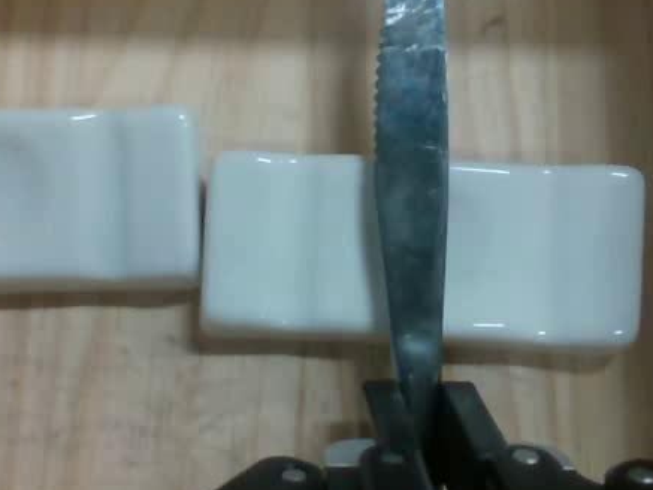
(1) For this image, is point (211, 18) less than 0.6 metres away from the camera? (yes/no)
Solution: yes
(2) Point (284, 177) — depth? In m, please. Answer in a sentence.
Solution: The z-distance from the camera to point (284, 177) is 0.226 metres.
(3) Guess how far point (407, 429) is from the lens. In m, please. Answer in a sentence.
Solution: The estimated depth of point (407, 429) from the camera is 0.154 metres.
